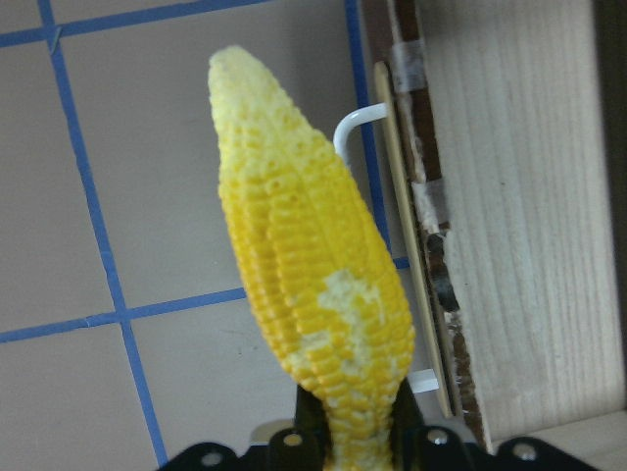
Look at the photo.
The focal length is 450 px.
Question: Any corn in view? (yes/no)
Answer: Yes.

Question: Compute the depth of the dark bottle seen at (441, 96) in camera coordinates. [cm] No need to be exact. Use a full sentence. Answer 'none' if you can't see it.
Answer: none

Question: How far into the scene is pixel (154, 36), counting from the camera (cm)? No need to be exact. Use a full sentence.
Answer: From the lens, pixel (154, 36) is about 37 centimetres away.

Question: So how far away from us is pixel (138, 395) in this picture (cm)? No need to be exact. Use a full sentence.
Answer: Along the camera's viewing axis, pixel (138, 395) is 43 centimetres out.

